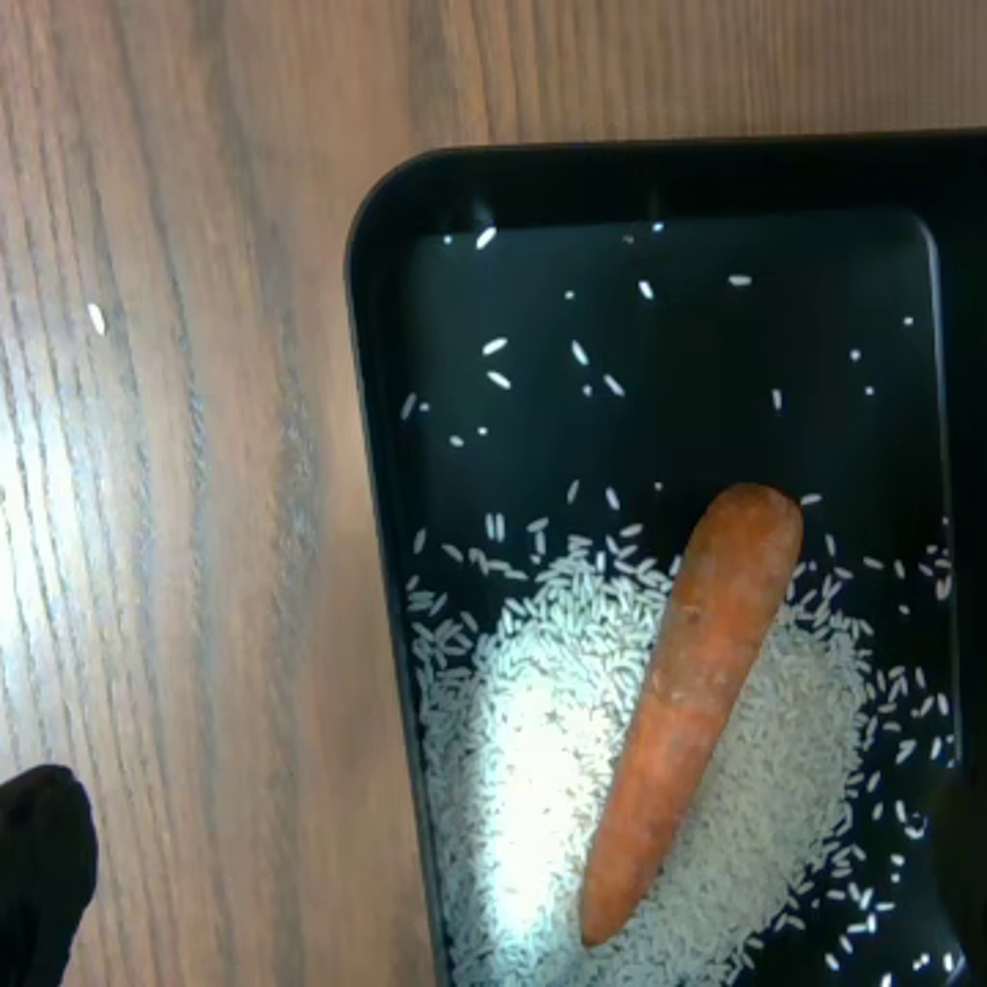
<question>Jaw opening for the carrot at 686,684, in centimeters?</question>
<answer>2.1 cm.</answer>
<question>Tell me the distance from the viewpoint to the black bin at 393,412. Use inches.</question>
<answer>8.8 in.</answer>
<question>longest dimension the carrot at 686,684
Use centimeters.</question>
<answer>12.6 cm.</answer>
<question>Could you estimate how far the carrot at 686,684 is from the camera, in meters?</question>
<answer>0.227 m.</answer>
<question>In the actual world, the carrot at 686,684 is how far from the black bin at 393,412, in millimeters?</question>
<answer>101 mm.</answer>
